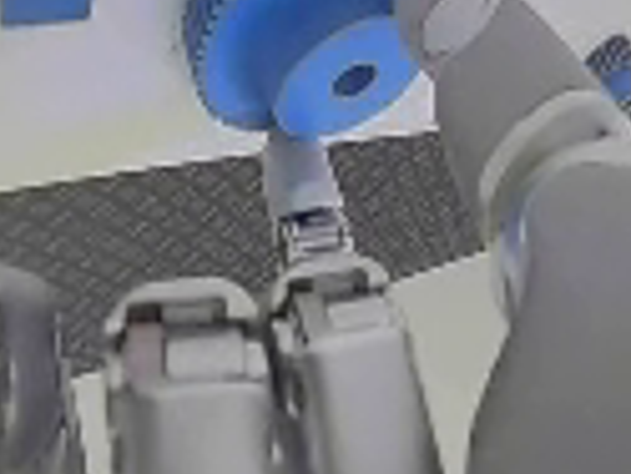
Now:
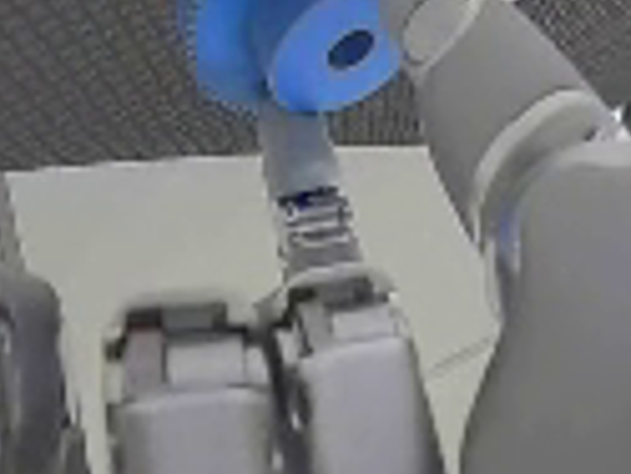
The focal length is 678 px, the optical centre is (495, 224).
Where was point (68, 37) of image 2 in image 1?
[439, 176]
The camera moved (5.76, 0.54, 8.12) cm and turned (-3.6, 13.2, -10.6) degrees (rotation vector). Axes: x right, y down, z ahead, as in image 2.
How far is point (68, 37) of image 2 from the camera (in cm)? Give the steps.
In image 1: (439, 176)
Lens distortion: too large to triangulate
Depth ≈ 19.7 cm
